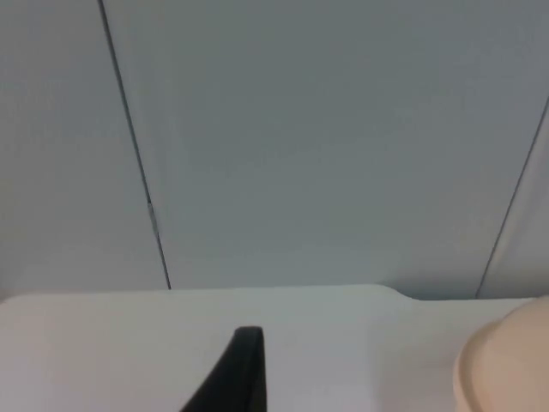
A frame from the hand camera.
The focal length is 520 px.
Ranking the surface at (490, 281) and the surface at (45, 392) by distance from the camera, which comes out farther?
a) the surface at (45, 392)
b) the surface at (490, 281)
b
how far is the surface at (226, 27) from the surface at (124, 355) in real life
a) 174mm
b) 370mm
b
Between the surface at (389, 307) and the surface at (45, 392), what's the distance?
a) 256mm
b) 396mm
b
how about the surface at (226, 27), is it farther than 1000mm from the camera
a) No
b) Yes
a
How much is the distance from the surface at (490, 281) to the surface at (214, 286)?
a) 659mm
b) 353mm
b
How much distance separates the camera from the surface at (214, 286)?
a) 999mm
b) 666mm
b
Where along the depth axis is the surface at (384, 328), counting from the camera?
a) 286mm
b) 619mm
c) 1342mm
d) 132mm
b
